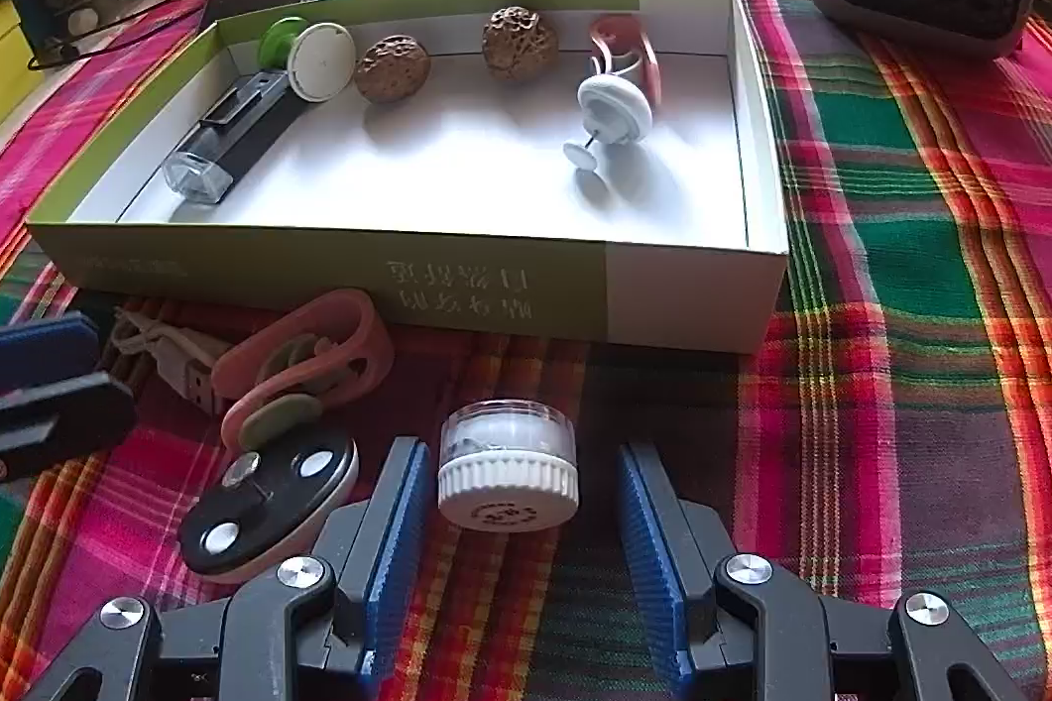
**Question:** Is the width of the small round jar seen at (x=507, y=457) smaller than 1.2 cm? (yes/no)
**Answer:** no

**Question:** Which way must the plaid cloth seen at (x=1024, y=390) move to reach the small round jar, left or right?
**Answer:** left

